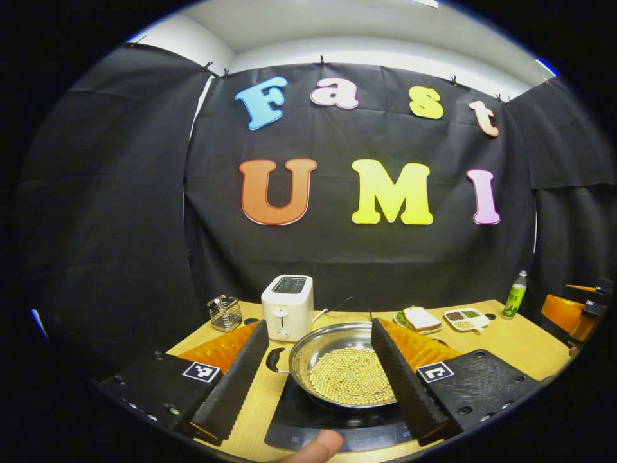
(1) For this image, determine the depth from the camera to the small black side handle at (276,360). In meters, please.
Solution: 0.40
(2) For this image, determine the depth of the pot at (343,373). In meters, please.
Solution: 0.30
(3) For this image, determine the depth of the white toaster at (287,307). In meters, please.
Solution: 0.48
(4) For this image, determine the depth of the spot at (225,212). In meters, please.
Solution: 0.82
